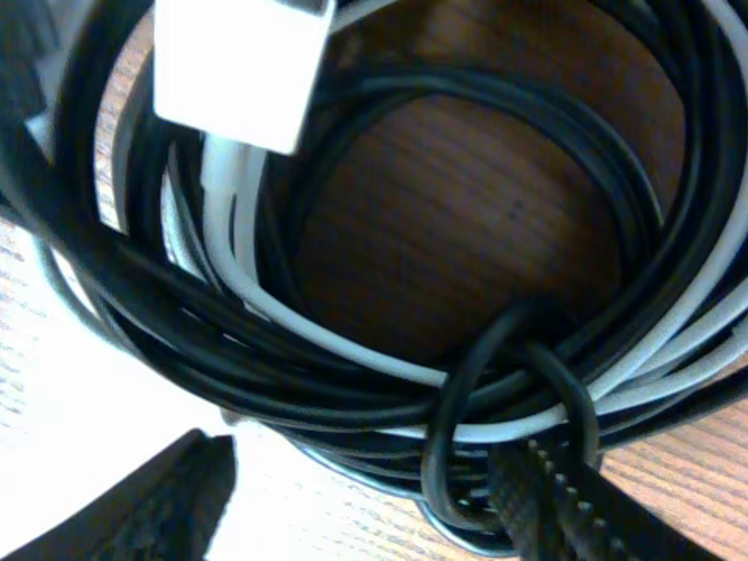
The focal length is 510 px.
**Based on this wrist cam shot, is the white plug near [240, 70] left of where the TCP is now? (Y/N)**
Y

